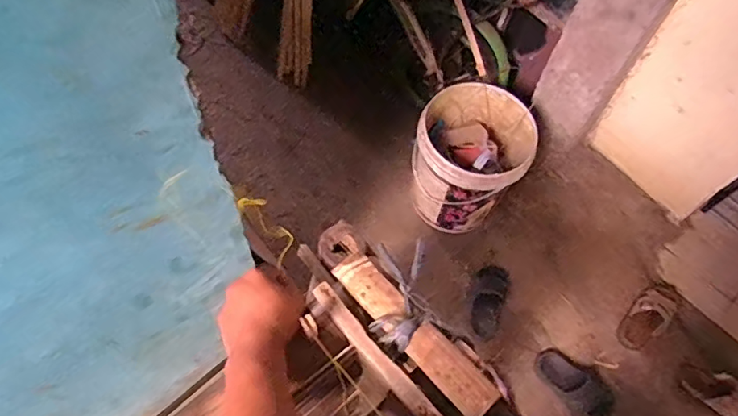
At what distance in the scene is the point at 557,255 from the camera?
1612mm

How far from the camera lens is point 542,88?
150.5cm

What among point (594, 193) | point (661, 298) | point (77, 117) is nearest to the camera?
point (77, 117)

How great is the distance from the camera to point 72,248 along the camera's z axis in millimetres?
594

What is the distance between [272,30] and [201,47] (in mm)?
277

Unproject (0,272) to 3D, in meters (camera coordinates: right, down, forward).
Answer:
(-0.387, 0.068, 0.555)

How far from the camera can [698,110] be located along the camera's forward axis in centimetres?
145.4

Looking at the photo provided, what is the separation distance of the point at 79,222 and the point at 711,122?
5.092ft

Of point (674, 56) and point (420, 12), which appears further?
point (420, 12)

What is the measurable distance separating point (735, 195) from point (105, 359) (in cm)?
185.8

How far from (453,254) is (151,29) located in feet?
4.186

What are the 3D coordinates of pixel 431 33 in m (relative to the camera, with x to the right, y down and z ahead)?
(0.196, -0.547, 1.656)

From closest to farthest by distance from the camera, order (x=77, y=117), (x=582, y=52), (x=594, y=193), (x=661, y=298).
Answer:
(x=77, y=117) → (x=582, y=52) → (x=661, y=298) → (x=594, y=193)

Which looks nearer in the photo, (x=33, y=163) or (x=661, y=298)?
(x=33, y=163)

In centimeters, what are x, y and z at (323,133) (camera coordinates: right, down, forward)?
(-14.5, -23.7, 168.1)

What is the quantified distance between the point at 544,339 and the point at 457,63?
2.920 feet

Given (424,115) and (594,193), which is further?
(594,193)

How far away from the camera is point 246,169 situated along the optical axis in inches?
68.16

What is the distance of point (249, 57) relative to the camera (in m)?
1.827

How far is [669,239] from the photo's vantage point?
168.3 centimetres

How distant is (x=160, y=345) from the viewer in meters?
0.973

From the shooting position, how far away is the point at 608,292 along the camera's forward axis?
1568 mm

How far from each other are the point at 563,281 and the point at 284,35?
1209mm
